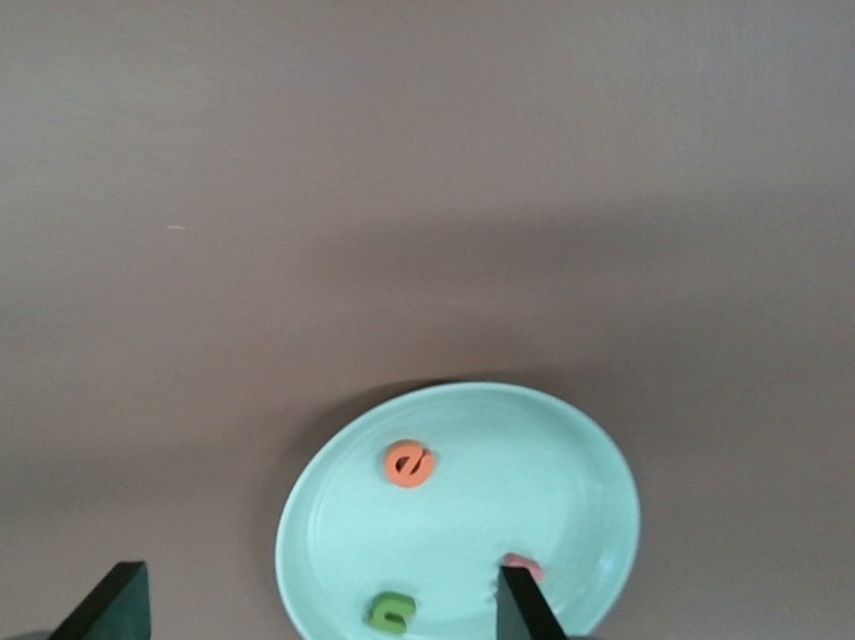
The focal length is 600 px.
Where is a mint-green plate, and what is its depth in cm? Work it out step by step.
Pixel: (528, 482)
Edge pixels: (299, 630), (611, 440)
Apparent size = sqrt((611 - 299)**2 + (630 - 440)**2) = 365 px
True size ~ 19.8 cm
Depth = focal length * true size / apparent size = 600 * 19.8 / 365 = 32.5 cm
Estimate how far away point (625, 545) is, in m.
0.33
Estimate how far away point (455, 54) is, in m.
0.27
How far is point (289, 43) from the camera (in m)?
0.26
